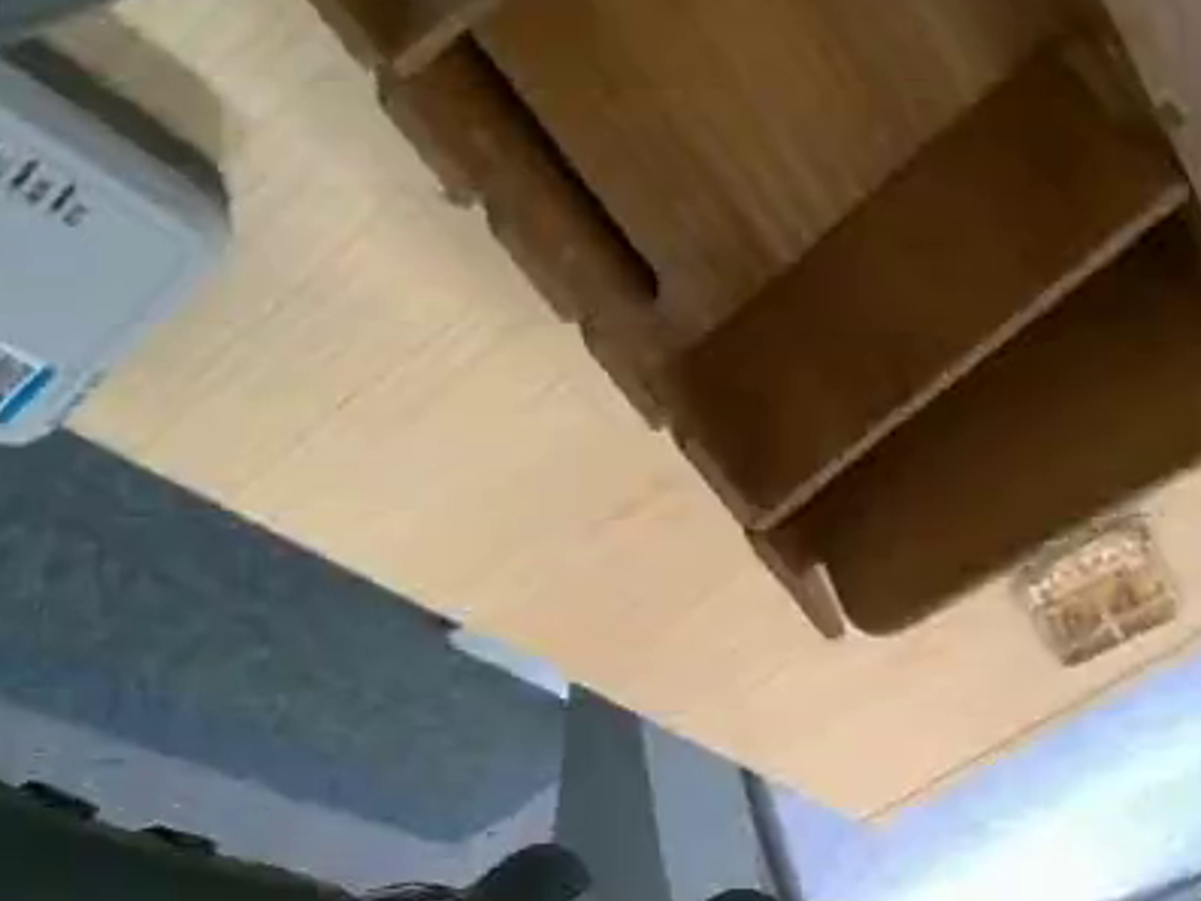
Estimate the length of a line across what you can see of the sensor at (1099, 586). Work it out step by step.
Physical span ≈ 6.0 cm
Endpoints: (1031, 619), (1162, 557)
Span in the image = √((1162 − 1031)² + (619 − 557)²) = 145 px
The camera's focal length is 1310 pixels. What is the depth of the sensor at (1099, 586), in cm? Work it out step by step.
Depth = focal length × physical span ÷ span in the image = 1310 × 6.0 ÷ 145 = 54.2 cm
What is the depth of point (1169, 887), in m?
3.317
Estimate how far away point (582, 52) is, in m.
0.244
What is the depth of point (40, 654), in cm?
152.0
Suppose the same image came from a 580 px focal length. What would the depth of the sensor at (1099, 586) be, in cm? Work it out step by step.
Depth = focal length × physical span ÷ span in the image = 580 × 6.0 ÷ 145 = 24.0 cm
